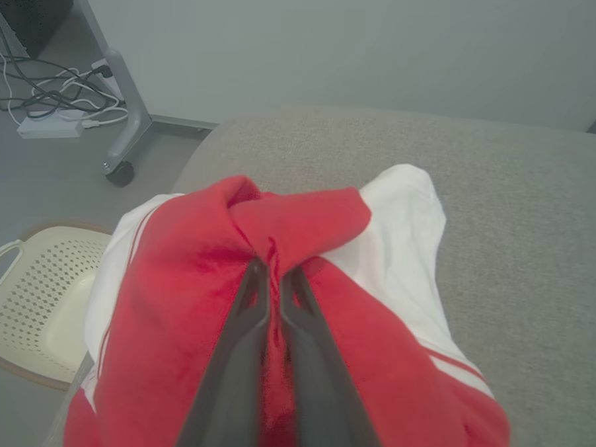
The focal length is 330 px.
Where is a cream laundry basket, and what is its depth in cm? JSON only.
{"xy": [24, 320], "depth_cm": 56.0}
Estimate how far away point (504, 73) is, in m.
0.51
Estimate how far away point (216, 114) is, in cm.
76.8
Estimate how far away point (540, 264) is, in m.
0.22
